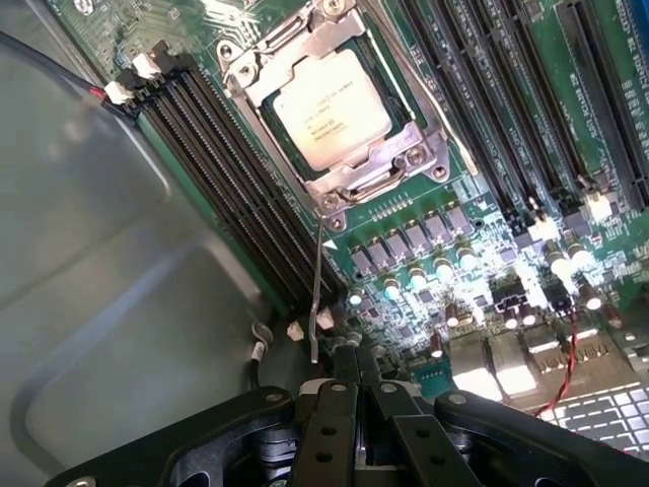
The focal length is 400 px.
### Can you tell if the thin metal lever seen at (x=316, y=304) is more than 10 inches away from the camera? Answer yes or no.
No.

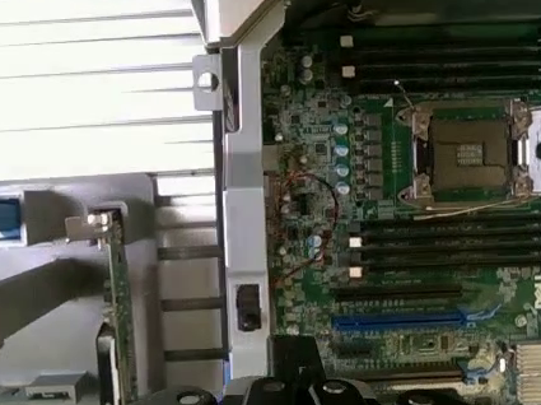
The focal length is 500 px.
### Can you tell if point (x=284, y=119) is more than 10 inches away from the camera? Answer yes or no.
Yes.

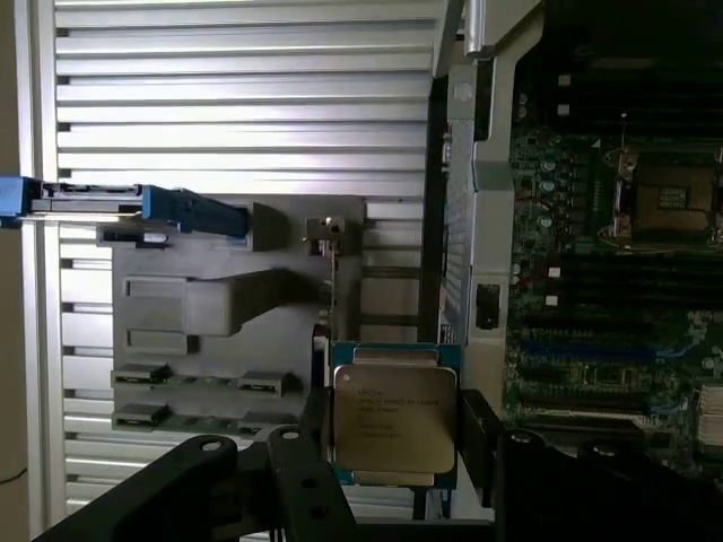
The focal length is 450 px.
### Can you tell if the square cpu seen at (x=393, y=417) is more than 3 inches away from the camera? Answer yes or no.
Yes.

